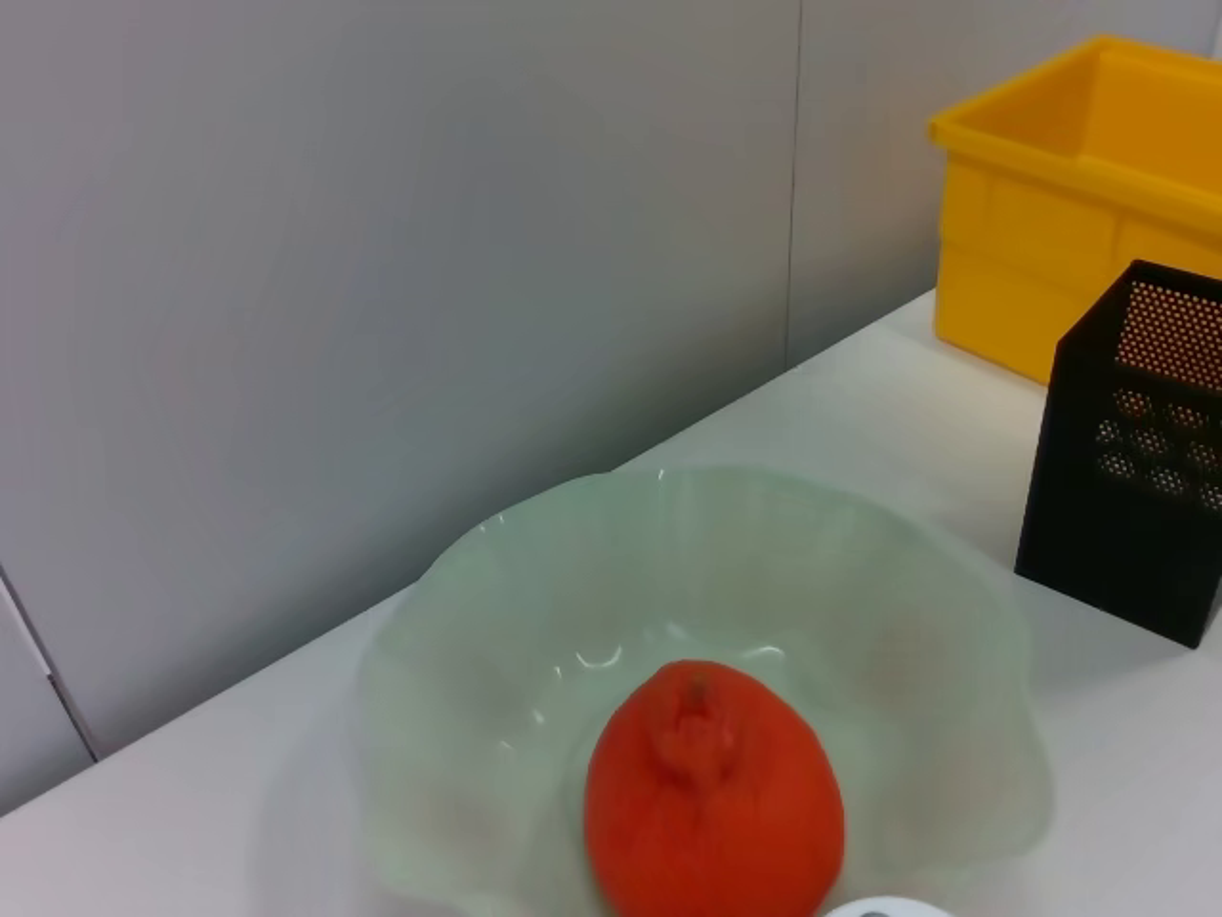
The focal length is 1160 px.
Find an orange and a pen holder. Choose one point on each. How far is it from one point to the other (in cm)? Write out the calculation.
Orange: pixel (713, 793), depth ≈ 32.6 cm
Pen holder: pixel (1138, 449), depth ≈ 39.8 cm
Gap in the image plane ≈ 18.0 cm
Depth gap = 39.8 - 32.6 = 7.2 cm
Distance = sqrt(gap in the image plane^2 + depth gap^2) = sqrt(18.0^2 + 7.2^2) = 19.4 cm
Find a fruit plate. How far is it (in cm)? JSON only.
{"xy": [478, 629], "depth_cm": 41.4}
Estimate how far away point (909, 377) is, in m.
0.576
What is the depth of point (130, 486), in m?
0.423
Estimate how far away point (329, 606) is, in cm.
51.1
